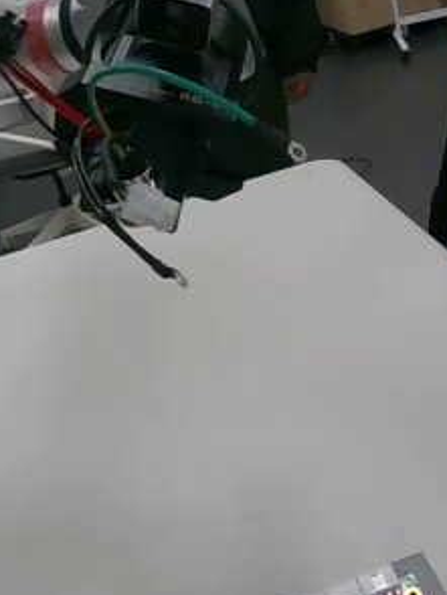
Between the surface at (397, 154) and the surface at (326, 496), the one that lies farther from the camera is the surface at (397, 154).
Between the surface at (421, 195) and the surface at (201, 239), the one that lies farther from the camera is the surface at (421, 195).
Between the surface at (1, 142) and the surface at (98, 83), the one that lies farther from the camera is the surface at (1, 142).
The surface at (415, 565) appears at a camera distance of 0.4 m.
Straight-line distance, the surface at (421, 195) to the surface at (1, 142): 1.5 m.
